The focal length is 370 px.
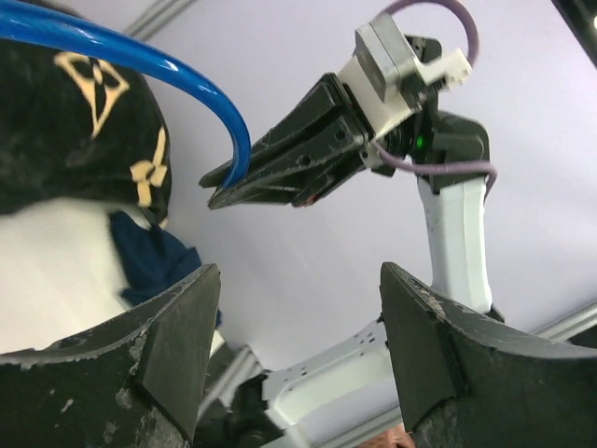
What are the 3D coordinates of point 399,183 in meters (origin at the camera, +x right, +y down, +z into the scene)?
(0.201, -0.084, 0.766)

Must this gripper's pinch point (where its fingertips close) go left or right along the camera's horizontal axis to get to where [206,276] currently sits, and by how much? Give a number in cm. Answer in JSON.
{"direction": "left", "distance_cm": 3.2}

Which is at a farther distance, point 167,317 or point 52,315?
point 52,315

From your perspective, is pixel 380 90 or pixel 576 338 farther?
pixel 576 338

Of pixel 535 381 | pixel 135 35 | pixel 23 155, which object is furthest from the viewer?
pixel 135 35

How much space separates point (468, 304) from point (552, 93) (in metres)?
0.513

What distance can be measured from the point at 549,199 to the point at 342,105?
2.065ft

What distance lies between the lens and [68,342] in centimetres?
7.6

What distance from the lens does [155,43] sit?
0.825 m

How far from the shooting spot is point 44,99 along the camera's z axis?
1.298ft

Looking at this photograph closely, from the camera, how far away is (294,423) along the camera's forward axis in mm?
494

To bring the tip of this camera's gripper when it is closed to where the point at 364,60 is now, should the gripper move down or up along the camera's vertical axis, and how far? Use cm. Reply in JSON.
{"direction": "up", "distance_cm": 12.9}

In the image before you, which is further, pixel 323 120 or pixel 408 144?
pixel 408 144

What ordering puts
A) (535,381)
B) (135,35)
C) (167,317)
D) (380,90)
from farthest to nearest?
(135,35) → (380,90) → (167,317) → (535,381)

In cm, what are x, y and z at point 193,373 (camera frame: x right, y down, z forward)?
(-3.4, 4.6, 11.1)

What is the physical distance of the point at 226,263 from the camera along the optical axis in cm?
84.2

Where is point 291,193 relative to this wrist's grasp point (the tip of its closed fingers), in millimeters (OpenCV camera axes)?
(-9, -45, 165)

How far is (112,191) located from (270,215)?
331 millimetres

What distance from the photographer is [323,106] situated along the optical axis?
0.261 meters

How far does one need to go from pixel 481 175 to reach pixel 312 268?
0.503m

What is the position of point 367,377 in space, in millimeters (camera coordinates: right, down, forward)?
(82, 199, 468)

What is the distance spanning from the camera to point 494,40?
692 millimetres

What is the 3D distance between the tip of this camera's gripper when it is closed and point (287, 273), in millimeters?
681

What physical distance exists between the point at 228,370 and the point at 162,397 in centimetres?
71.1

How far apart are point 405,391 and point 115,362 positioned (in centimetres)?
8.3

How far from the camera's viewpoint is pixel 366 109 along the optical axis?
26.7 cm

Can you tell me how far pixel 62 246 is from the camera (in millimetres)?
537
